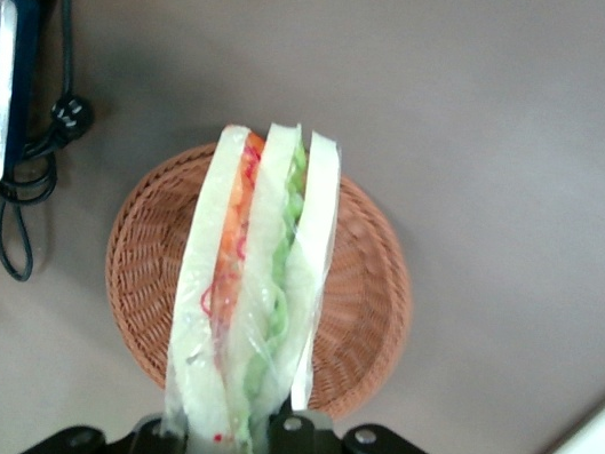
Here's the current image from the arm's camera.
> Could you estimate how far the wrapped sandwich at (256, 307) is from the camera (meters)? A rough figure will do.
0.13 meters
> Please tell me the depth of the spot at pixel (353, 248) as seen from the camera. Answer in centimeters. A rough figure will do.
43 centimeters
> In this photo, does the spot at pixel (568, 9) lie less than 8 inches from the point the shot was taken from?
No
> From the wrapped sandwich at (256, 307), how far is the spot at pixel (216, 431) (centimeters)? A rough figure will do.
3 centimeters
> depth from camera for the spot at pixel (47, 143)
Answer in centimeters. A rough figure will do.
45 centimeters
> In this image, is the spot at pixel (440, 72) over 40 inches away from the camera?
No
